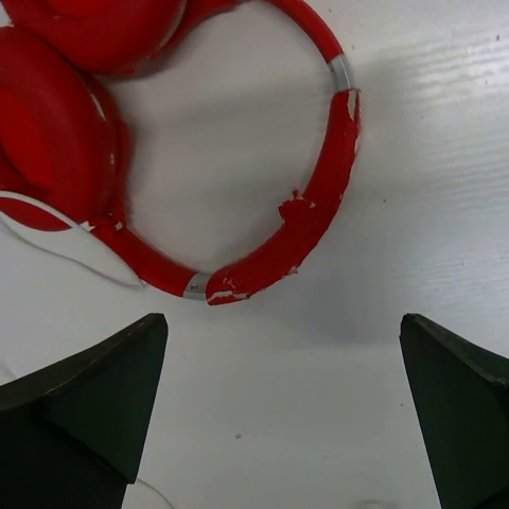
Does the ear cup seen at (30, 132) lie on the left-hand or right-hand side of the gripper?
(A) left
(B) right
A
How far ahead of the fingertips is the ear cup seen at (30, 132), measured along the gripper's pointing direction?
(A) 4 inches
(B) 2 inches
A
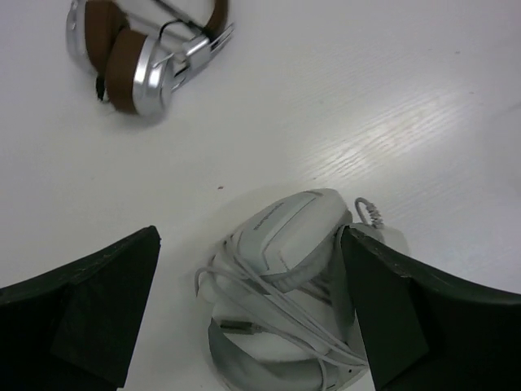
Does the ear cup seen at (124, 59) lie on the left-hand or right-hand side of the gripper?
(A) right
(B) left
B
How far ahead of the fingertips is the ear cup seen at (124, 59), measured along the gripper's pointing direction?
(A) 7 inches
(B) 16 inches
A
